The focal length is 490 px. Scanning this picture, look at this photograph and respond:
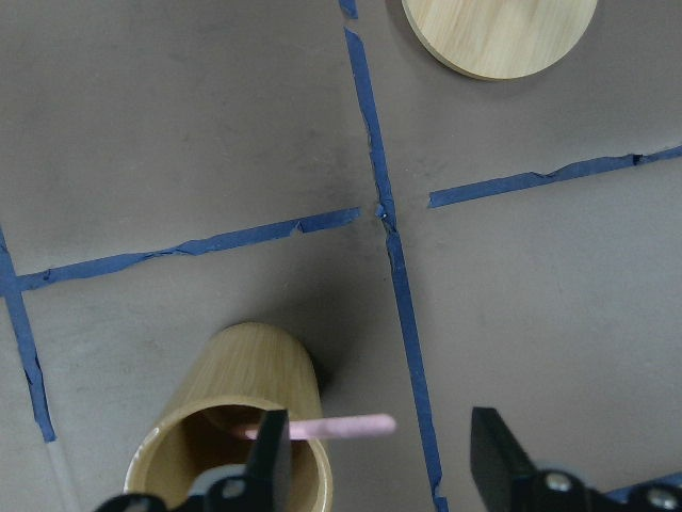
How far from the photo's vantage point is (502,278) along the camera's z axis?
1.080ft

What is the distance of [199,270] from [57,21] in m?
0.166

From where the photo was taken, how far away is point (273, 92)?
0.989 ft

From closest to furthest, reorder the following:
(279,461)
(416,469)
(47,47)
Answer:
(279,461) < (47,47) < (416,469)

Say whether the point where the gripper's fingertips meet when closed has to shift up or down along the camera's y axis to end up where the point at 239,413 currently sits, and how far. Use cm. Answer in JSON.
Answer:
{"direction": "down", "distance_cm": 3.9}

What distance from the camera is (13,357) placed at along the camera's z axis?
0.302 metres

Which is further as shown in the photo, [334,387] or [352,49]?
[334,387]

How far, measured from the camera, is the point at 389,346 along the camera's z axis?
1.068 ft

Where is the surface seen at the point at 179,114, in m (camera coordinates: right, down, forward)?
(-0.101, -0.083, 0.297)

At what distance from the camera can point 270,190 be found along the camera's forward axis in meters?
0.308

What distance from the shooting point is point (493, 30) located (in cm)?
30.1

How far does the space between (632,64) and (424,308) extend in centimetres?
21.2

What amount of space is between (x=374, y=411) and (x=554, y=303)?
0.142 metres

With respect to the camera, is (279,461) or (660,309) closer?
(279,461)

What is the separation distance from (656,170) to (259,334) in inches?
11.21

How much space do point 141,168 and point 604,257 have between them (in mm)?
307

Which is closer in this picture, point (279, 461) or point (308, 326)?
point (279, 461)

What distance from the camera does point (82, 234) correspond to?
29.9 centimetres

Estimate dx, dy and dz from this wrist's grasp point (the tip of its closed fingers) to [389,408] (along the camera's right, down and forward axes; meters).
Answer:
(0.017, 0.044, 0.170)

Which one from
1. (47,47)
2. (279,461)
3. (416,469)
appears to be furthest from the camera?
(416,469)

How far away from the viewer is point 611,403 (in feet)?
1.139

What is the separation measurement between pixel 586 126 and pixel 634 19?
76 mm

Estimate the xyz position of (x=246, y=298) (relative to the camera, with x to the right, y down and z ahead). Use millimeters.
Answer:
(-64, 29, 313)

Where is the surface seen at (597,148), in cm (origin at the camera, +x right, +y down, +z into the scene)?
(16.6, -6.9, 32.6)

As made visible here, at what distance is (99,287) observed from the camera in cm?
30.3

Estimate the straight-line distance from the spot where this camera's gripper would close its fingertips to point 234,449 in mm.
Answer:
160

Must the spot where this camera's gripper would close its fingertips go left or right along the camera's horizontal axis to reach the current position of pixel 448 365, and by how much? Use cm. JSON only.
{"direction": "right", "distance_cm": 5.7}
